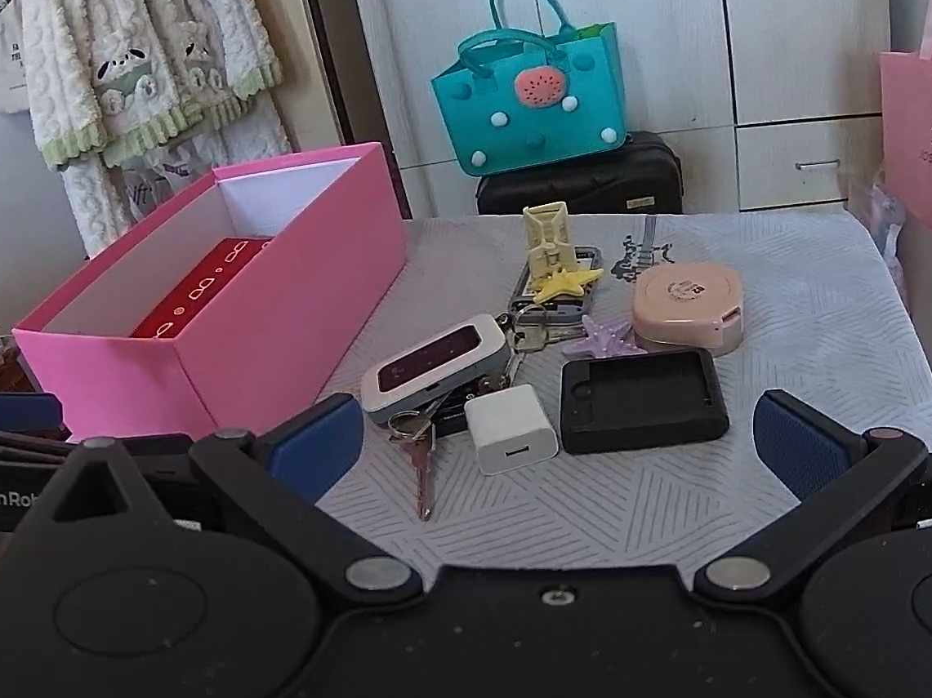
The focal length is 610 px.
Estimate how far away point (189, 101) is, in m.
1.012
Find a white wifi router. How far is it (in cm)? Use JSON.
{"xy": [434, 367], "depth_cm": 35.6}
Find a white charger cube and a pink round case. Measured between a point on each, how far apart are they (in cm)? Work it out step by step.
White charger cube: pixel (512, 429), depth: about 30.6 cm
Pink round case: pixel (689, 304), depth: about 37.2 cm
Difference across the image: about 12.1 cm
Depth difference = 37.2 - 30.6 = 6.6 cm
Distance = sqrt(difference across the image^2 + depth difference^2) = sqrt(12.1^2 + 6.6^2) = 13.8 cm
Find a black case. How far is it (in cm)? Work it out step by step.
Position in the image: (643, 404)
Edge pixels: (560, 409), (720, 392)
Size in the image = sqrt((720 - 560)^2 + (409 - 392)^2) = 161 px
True size: about 8.7 cm
Distance = focal length * true size / size in the image = 610 * 8.7 / 161 = 33.0 cm
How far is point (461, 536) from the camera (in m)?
0.272
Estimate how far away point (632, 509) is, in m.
0.272
